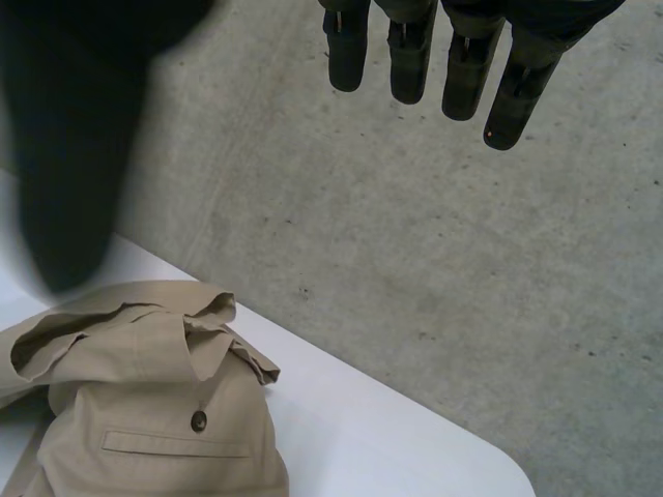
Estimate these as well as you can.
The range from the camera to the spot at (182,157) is 68.6 cm.
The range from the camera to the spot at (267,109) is 64.6 cm.
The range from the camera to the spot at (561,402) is 63.4 cm.
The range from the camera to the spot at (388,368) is 67.8 cm.
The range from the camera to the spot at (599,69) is 54.9 cm.
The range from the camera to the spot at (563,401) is 63.4 cm.
